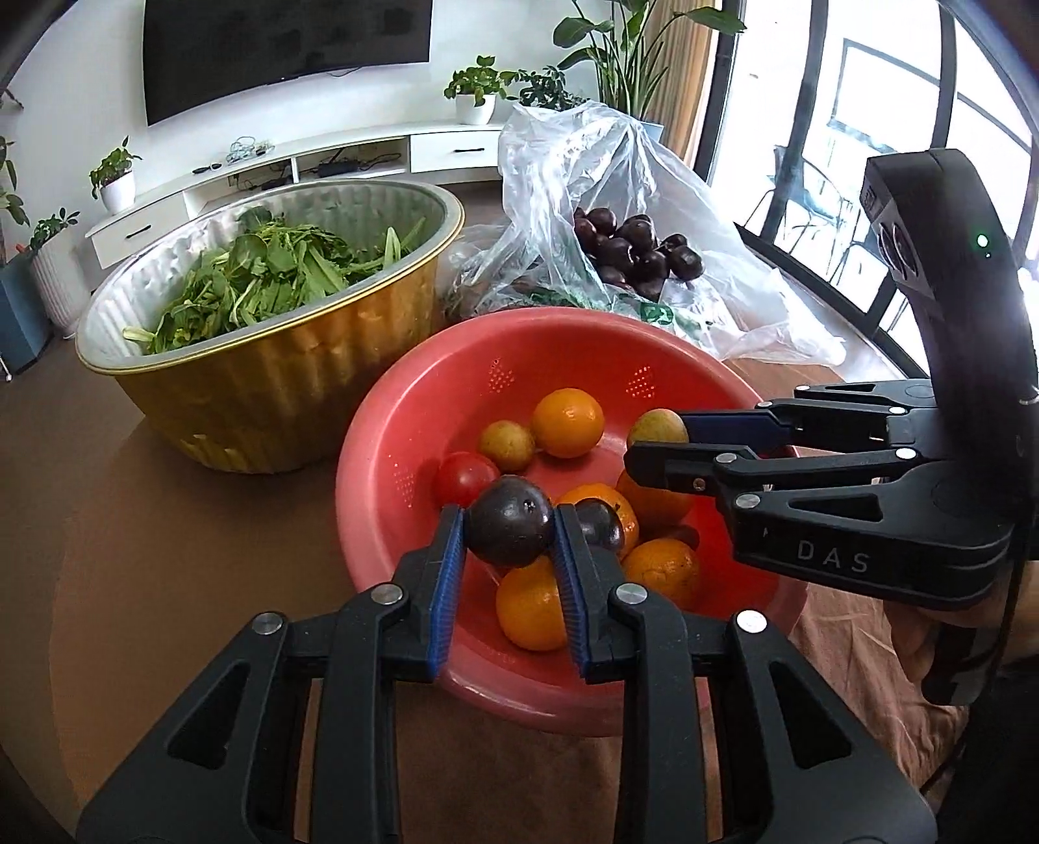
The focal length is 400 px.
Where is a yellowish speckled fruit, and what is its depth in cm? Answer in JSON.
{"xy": [506, 443], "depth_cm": 19.2}
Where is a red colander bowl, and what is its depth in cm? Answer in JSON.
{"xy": [485, 371], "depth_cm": 20.2}
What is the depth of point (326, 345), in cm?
14.8
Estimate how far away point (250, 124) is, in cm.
118.1
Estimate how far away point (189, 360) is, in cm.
10.3
